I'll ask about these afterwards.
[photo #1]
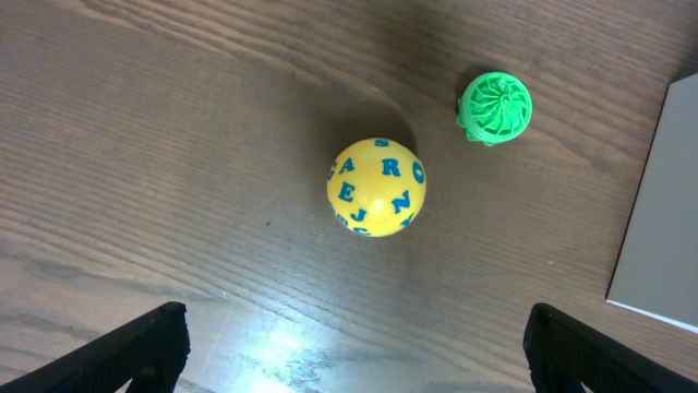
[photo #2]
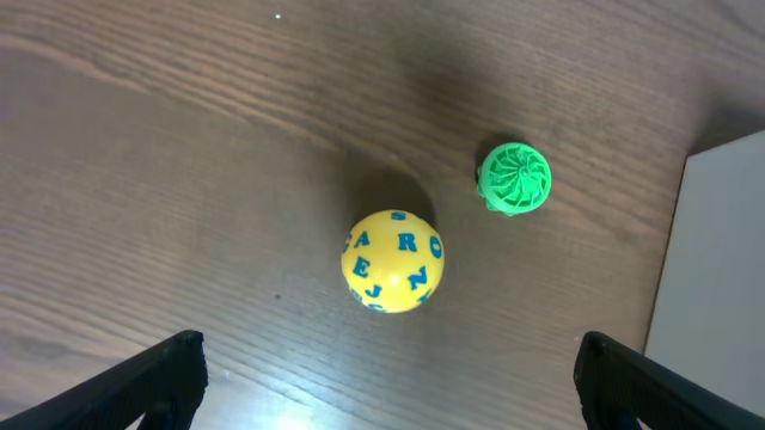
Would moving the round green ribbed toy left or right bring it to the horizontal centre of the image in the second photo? left
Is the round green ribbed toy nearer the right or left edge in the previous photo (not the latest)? right
